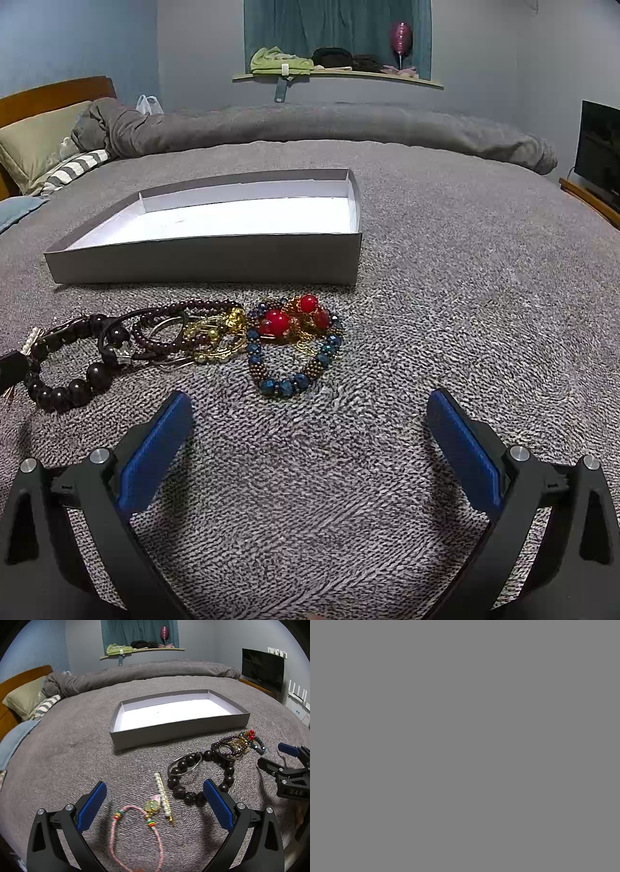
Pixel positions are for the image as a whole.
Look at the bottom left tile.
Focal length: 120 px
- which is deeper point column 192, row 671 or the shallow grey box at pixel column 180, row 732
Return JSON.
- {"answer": "point column 192, row 671"}
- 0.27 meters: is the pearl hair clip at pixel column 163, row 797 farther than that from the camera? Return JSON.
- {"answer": false}
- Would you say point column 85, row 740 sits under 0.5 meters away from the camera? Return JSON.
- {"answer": true}
